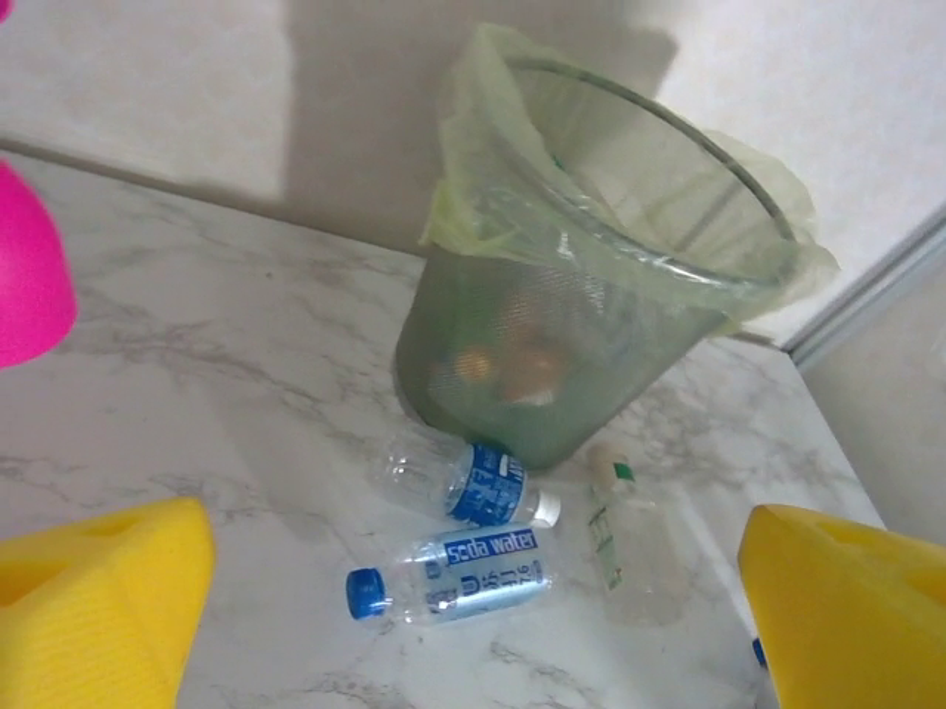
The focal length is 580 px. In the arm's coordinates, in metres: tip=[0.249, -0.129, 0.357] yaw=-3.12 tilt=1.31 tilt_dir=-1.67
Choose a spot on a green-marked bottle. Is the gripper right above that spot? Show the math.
Green-marked bottle: at (623, 539)
Going straight down, the gripper lands: below the image
Offset right in the image ≈ 0.261 m
Offset up in the image ≈ 0.181 m
Image right, in the arm's axes = (cos(yaw), sin(yaw)) = (cos(-3.12), sin(-3.12)) = (-1.000, -0.022)
Image up, in the arm's axes = (-sin(yaw), cos(yaw)) = (0.022, -1.000)
Move = offset right * image right + offset up * image up = 0.261 * (-1.000, -0.022) + 0.181 * (0.022, -1.000) = (-0.257, -0.187) m
New position = tip + move = (0.249, -0.129) + (-0.257, -0.187) = (-0.008, -0.316) m
Length of the move = sqrt((-0.257)^2 + (-0.187)^2) = 0.318 m
Lined up (within 0.02 m)? 0.318 >= 0.02, so no
